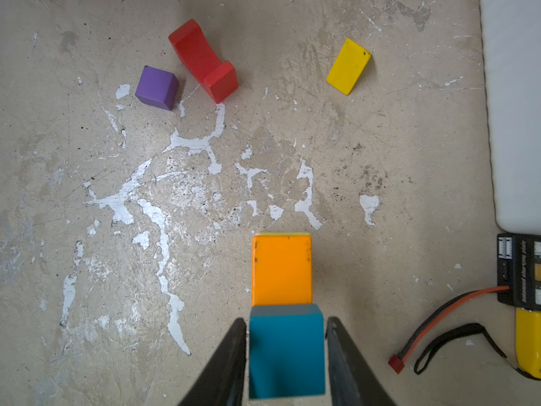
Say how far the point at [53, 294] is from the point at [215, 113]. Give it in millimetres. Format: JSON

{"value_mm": 216}

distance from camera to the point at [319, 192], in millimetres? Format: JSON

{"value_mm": 233}

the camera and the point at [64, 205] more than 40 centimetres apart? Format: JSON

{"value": false}

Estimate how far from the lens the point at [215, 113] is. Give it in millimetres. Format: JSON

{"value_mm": 240}

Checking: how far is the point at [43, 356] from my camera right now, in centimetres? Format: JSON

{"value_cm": 21.5}

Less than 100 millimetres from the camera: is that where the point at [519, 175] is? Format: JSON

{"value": false}

